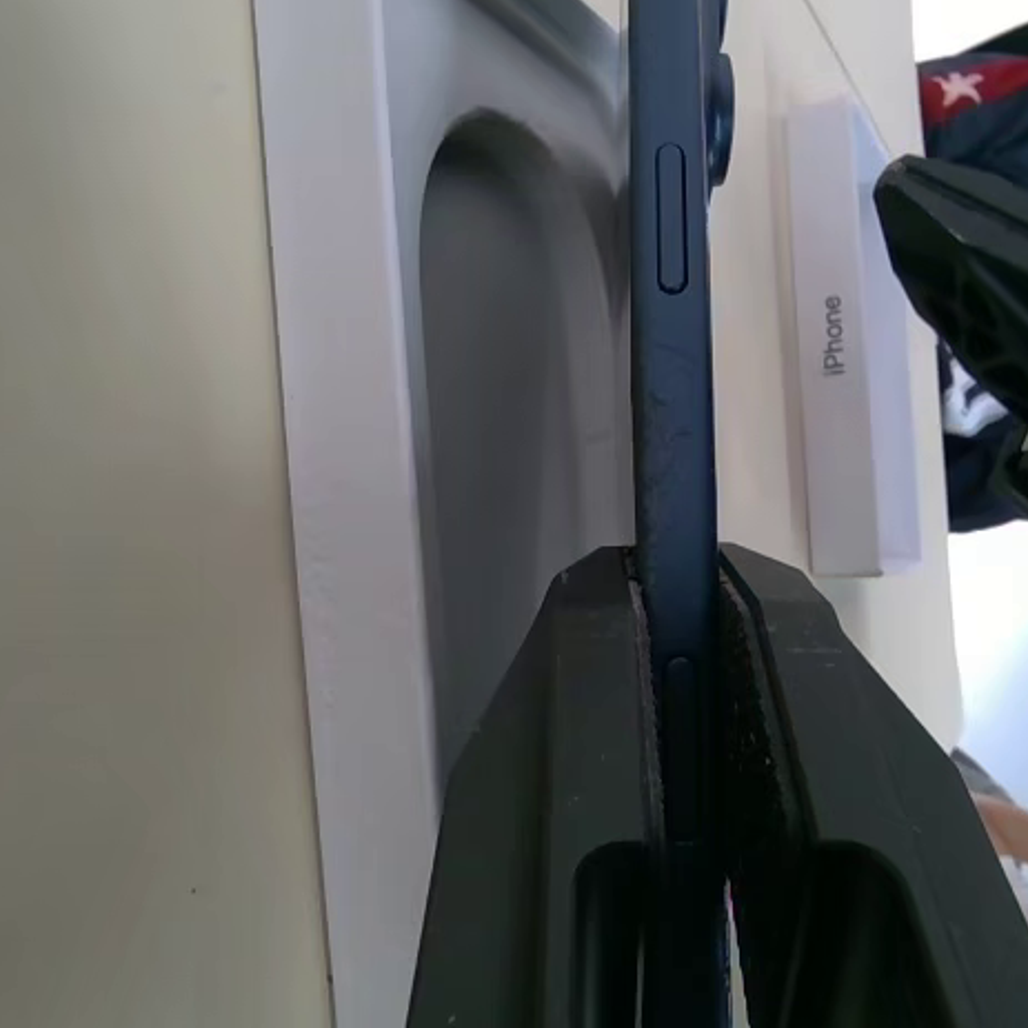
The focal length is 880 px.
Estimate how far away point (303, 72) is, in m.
0.101
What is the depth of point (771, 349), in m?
0.306
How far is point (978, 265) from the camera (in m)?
0.149
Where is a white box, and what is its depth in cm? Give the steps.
Position in the image: (849, 300)
Edge pixels: (840, 96), (868, 573)
Size in the image = sqrt((868 - 840)^2 + (573 - 96)^2) = 478 px
Real size: about 17.3 cm
Distance from the camera = focal length * real size / size in the image = 880 * 17.3 / 478 = 31.8 cm
